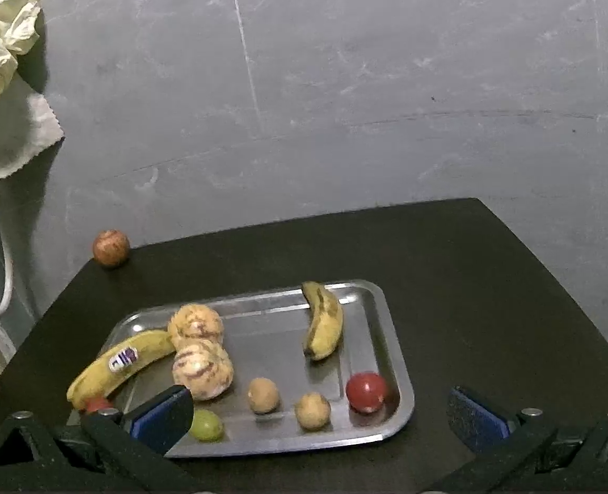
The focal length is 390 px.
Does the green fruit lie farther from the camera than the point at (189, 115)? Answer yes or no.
No.
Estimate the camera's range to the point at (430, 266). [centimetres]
Approx. 46.0 centimeters.
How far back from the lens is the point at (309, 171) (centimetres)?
Approx. 61.4 centimeters.
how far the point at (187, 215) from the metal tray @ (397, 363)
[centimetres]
Approx. 45.7 centimeters.
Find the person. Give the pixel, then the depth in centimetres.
Not in the image.
